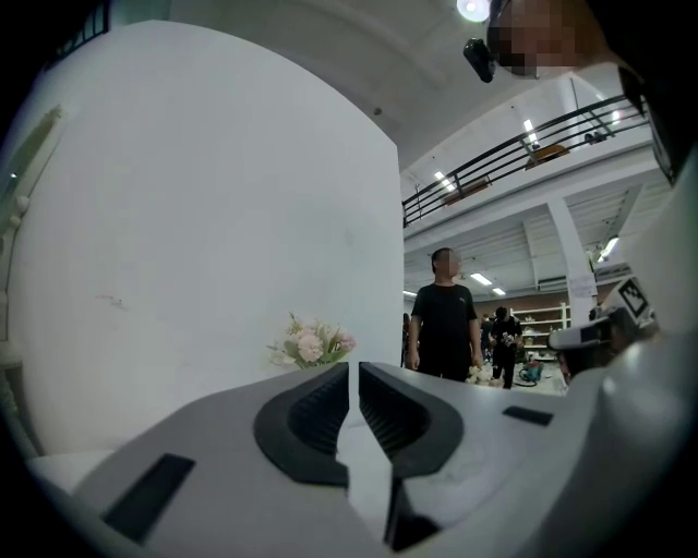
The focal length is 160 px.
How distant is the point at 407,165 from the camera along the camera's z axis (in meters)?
3.520

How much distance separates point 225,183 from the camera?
1.016ft

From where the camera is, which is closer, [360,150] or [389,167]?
[360,150]

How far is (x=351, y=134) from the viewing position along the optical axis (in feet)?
1.931

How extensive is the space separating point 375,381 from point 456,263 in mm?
1320

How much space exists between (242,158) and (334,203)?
291 mm

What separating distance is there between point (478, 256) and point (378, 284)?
3.856m

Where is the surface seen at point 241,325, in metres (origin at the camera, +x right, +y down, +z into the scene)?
(-0.223, 0.095, 0.298)

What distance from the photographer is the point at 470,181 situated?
2218mm

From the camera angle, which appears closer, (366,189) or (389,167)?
(366,189)

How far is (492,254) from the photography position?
294.3cm

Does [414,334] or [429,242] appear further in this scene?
[429,242]

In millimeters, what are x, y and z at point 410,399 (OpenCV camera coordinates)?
(27, 54, 61)

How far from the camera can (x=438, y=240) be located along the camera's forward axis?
237.8 centimetres

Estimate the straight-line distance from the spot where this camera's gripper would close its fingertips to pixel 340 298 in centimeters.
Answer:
32.5

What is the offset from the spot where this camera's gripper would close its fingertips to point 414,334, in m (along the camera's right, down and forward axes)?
(0.484, 0.360, 1.048)

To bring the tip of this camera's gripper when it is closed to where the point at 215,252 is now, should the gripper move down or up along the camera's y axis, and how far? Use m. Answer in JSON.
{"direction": "up", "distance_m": 0.111}

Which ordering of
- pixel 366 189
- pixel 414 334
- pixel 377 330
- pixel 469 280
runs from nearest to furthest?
pixel 377 330 < pixel 366 189 < pixel 414 334 < pixel 469 280

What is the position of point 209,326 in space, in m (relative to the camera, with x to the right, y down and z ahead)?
(-0.278, 0.094, 0.264)

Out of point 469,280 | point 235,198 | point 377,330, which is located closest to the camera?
point 235,198

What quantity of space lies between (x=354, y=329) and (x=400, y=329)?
190mm

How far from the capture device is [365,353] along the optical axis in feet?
1.462

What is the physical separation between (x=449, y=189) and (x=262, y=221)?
12.246 feet

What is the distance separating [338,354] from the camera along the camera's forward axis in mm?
282

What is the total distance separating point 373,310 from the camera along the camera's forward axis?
486 mm

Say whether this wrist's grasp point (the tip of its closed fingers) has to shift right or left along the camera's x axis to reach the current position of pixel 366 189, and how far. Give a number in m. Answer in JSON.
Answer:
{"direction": "right", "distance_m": 0.057}

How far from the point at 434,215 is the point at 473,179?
1.082 m
